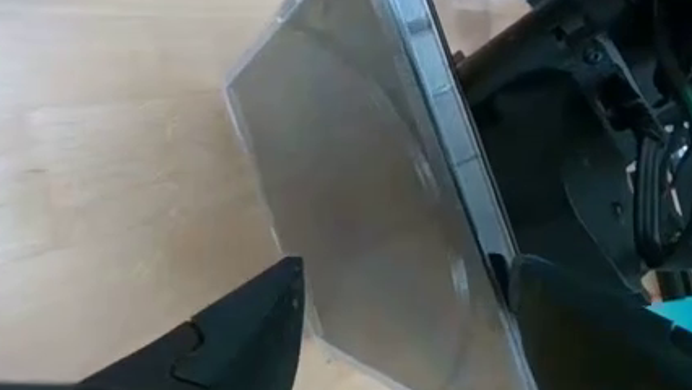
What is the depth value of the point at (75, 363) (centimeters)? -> It's 17.3 centimeters away.
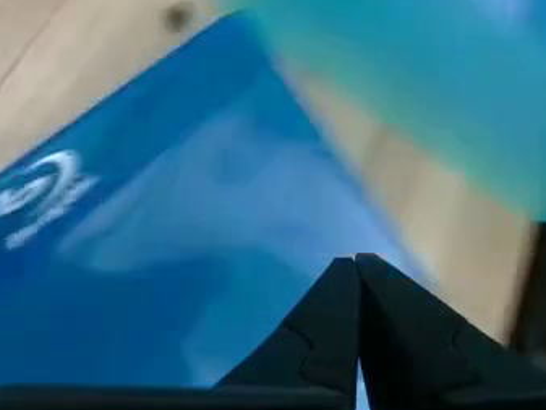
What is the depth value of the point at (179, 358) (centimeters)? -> It's 13.8 centimeters away.
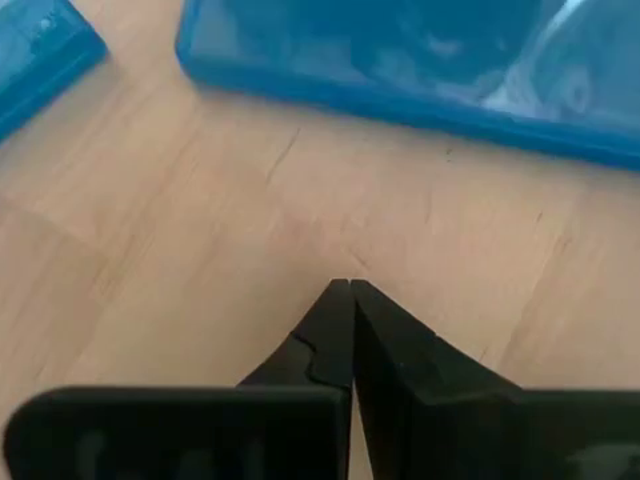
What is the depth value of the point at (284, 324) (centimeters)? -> It's 10.1 centimeters away.
